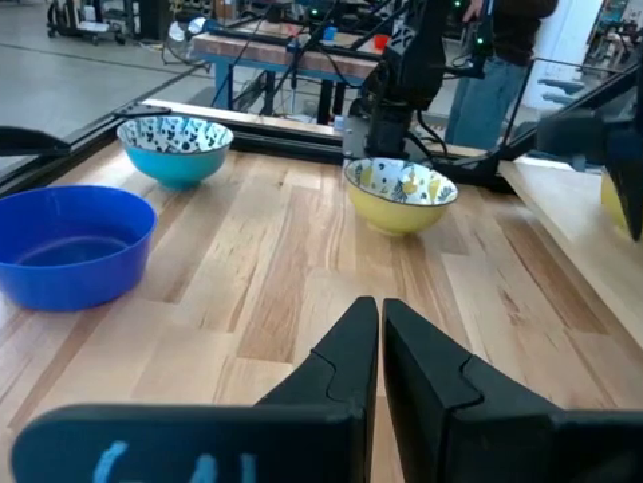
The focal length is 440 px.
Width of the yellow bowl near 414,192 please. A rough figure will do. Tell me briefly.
Around 110 millimetres, I'd say.
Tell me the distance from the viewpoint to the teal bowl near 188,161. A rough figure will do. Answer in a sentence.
I'd say 444 millimetres.
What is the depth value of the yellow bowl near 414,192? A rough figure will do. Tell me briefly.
Somewhere near 492 millimetres.
